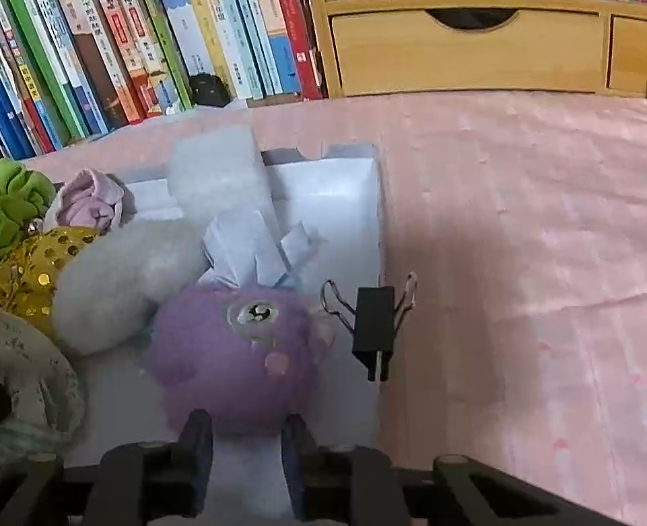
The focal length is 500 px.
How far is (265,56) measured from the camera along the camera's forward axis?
0.442m

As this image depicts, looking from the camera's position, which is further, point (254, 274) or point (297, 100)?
point (297, 100)

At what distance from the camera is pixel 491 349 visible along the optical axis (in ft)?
0.692

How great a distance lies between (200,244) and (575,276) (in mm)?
185

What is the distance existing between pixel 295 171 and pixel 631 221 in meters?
0.205

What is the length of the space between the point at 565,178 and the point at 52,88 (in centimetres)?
47.5

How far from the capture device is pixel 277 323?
188 millimetres

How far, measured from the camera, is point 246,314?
0.191 metres

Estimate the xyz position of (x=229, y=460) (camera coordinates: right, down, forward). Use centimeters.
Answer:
(-3.5, 7.6, 18.0)

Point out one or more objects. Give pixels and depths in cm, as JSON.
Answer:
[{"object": "purple plush", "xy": [233, 358], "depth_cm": 17.8}]

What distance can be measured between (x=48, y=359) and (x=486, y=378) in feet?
0.625

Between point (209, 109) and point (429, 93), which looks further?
point (209, 109)

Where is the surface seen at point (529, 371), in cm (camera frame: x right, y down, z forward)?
(8.9, 4.4, 19.9)

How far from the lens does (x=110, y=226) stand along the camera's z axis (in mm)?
299

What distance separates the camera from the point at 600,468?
16.1 centimetres

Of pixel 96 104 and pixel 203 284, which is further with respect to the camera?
pixel 96 104

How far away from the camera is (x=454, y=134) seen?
345 mm

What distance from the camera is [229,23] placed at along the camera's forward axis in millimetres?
419
